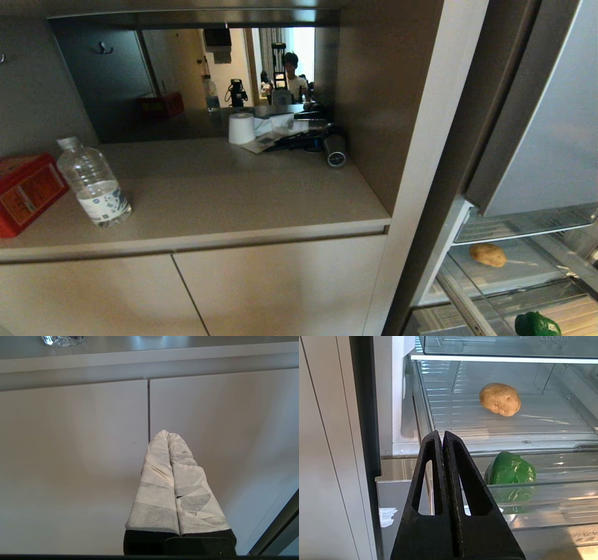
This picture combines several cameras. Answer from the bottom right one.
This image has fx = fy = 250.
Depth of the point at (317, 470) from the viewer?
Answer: ~59 centimeters.
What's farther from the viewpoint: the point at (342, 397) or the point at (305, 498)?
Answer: The point at (305, 498).
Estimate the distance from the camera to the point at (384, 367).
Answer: ~42 centimeters.
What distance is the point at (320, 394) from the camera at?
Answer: ~45 centimeters.
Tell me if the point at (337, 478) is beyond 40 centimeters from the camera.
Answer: Yes.
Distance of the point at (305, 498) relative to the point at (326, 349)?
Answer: ~44 centimeters.
